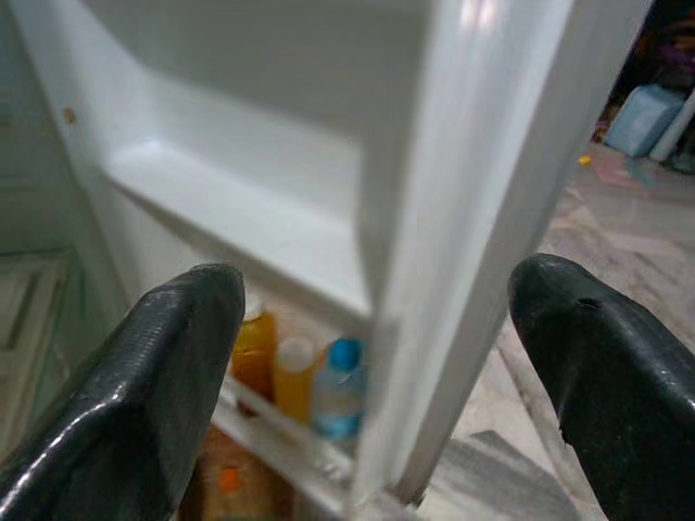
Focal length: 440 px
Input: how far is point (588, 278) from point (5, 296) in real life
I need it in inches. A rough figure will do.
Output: 22 inches
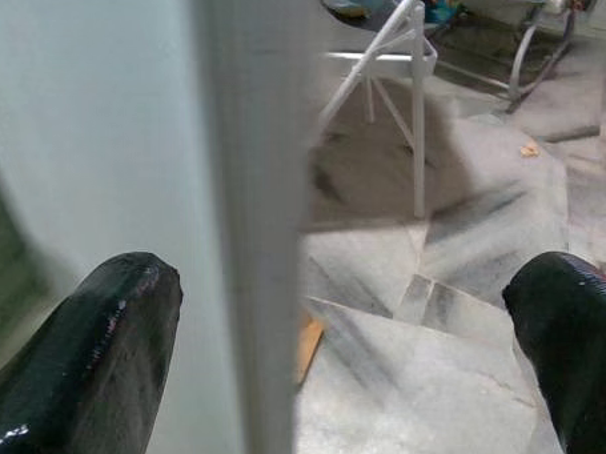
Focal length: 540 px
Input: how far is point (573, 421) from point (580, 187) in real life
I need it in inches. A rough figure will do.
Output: 58 inches
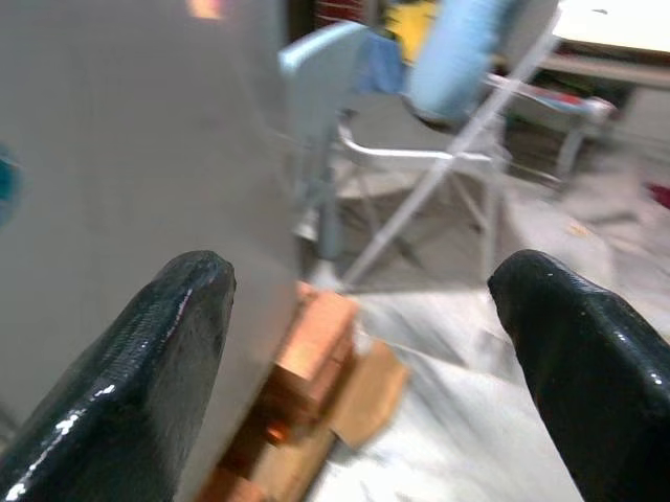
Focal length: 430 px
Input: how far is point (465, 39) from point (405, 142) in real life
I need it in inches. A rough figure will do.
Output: 10 inches
